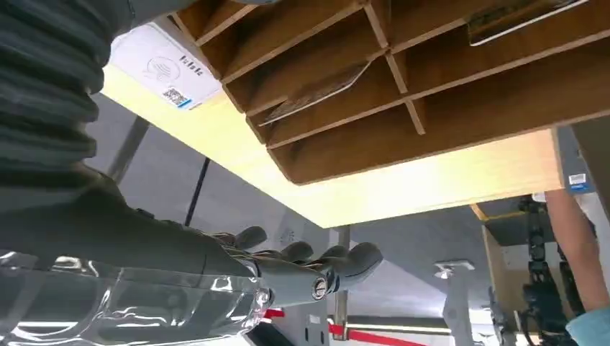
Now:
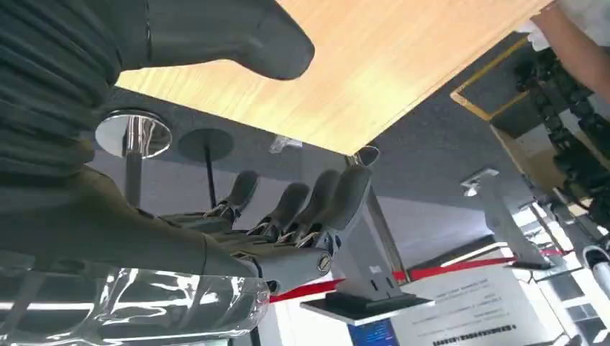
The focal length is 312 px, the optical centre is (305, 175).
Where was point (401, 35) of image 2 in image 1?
[401, 165]
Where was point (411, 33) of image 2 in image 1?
[410, 167]
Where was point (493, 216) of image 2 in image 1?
[451, 308]
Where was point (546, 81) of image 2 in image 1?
[545, 210]
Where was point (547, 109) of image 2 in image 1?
[536, 238]
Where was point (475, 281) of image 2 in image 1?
out of view
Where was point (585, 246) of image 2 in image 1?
out of view
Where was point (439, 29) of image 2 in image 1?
[436, 173]
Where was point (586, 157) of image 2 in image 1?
[552, 299]
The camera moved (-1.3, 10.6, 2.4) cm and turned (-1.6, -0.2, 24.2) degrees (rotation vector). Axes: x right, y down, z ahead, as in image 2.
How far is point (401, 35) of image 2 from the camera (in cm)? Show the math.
Match in image 1: (401, 165)
Lens distortion: small
With the camera's turn undone = (401, 165) rotated by (1.6, 0.2, -24.2) degrees = (388, 118)
Parallax in y = 118 - 35 = 83 px
Pixels from centre = 118 - 175 = -57 px
Depth = (focal length × move down - pixels from centre × move ahead) / parallax = (312 × 10.6 - (-57) × 2.4) / 83 = (3307.2 - (-136.8)) / 83 = 3444 / 83 = 41.5 cm
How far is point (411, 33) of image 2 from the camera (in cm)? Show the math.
Match in image 1: (410, 167)
Lens distortion: small
With the camera's turn undone = (410, 167) rotated by (1.6, 0.2, -24.2) degrees = (397, 116)
Parallax in y = 116 - 33 = 83 px
Pixels from centre = 116 - 175 = -59 px
Depth = (focal length × move down - pixels from centre × move ahead) / parallax = (312 × 10.6 - (-59) × 2.4) / 83 = (3307.2 - (-141.6)) / 83 = 3448.8 / 83 = 41.6 cm
